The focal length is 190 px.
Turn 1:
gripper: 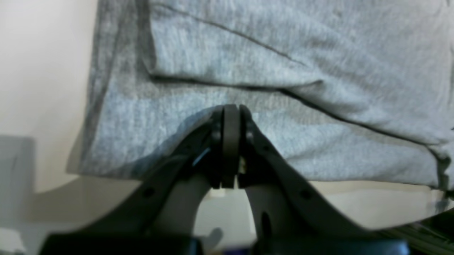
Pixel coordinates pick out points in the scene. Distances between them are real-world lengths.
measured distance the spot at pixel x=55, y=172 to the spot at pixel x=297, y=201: 11.9 cm
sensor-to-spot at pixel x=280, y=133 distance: 15.1 cm
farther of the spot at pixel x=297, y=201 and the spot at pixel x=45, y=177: the spot at pixel x=45, y=177
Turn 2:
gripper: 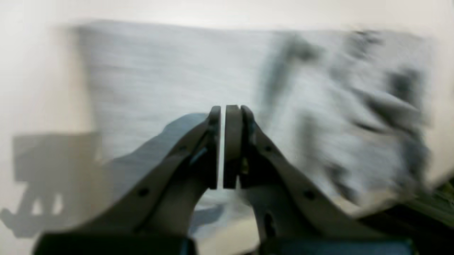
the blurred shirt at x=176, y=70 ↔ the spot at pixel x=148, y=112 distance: 3.9 cm
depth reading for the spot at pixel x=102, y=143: 14.1 cm
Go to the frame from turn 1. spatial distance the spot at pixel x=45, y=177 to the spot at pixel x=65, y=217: 2.4 cm
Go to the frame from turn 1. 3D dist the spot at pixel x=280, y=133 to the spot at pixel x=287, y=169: 8.1 cm
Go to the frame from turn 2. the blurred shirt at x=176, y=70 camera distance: 15.1 cm
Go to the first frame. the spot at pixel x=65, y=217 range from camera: 10.4 cm
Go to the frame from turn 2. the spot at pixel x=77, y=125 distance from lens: 13.4 cm
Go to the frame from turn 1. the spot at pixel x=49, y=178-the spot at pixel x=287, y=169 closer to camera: the spot at pixel x=287, y=169
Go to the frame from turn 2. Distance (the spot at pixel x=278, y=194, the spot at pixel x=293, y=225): 1.1 cm
